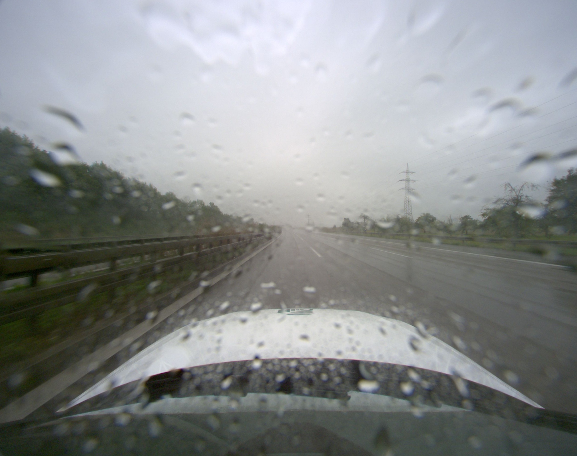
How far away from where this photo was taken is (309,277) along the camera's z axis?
6853 millimetres

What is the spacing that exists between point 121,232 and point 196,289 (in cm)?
3673

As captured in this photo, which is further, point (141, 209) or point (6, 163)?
point (141, 209)

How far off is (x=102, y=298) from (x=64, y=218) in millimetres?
33243

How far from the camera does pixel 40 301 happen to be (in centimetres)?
282

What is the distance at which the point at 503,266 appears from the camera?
7.93 metres

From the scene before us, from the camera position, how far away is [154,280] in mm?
6374

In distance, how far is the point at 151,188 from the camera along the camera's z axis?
46928 mm

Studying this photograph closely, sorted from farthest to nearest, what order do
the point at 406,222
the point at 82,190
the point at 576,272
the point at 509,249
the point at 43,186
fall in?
the point at 406,222 → the point at 82,190 → the point at 43,186 → the point at 509,249 → the point at 576,272

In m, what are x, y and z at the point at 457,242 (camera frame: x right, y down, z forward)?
(13.67, 1.29, 17.87)

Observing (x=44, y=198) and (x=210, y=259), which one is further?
(x=44, y=198)

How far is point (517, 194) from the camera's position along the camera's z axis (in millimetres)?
30160

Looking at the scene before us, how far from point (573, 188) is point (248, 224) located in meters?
35.1

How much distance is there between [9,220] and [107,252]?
101 ft

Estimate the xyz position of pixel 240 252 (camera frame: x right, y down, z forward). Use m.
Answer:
(-2.86, 1.40, 11.97)

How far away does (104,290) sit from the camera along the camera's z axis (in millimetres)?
3756

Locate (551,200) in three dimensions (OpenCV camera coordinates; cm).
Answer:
(2788, -284, 2320)

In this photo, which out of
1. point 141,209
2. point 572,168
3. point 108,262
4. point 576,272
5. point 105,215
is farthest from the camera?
point 141,209

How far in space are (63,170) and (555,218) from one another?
198 feet

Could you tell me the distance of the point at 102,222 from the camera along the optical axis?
31.9 m

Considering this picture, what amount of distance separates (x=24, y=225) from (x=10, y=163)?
6417 mm

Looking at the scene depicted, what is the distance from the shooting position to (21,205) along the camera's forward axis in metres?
23.4

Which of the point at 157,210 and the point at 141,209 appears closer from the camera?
the point at 141,209
